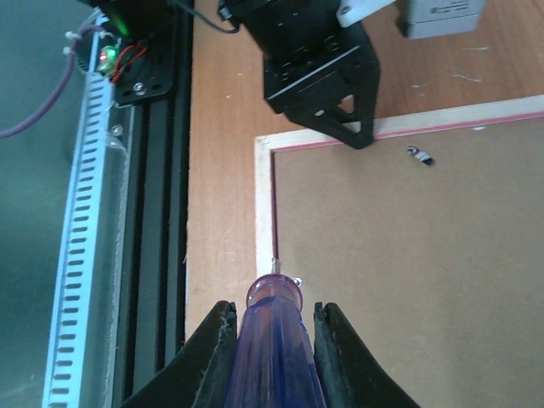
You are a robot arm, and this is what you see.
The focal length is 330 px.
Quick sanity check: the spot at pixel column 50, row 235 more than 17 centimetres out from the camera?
Yes.
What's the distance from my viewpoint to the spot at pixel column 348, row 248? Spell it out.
Twenty-five centimetres.
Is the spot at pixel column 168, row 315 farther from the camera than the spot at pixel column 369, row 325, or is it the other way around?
The spot at pixel column 168, row 315.
